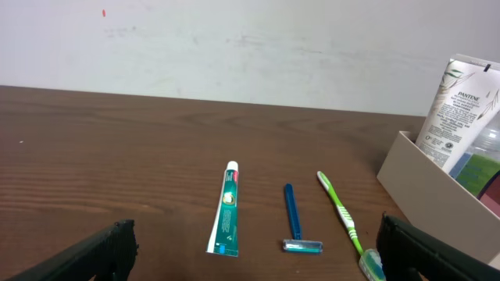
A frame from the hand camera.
**Okay so which is closer to the fingers, the green toothbrush or the tube at 466,106?**
the green toothbrush

